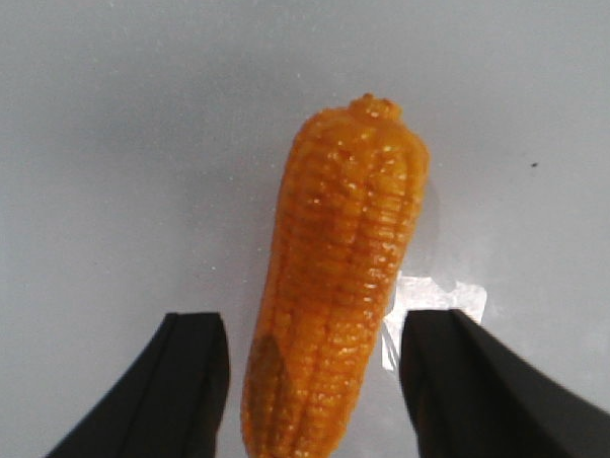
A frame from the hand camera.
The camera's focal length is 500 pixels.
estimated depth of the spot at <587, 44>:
16.2 centimeters.
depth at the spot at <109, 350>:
19.7 centimeters.
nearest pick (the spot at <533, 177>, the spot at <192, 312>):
The spot at <192, 312>.
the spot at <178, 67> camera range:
17.5 centimeters.
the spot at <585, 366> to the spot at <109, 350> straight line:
17.6 centimeters.
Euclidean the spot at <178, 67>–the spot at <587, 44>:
13.6 centimeters.
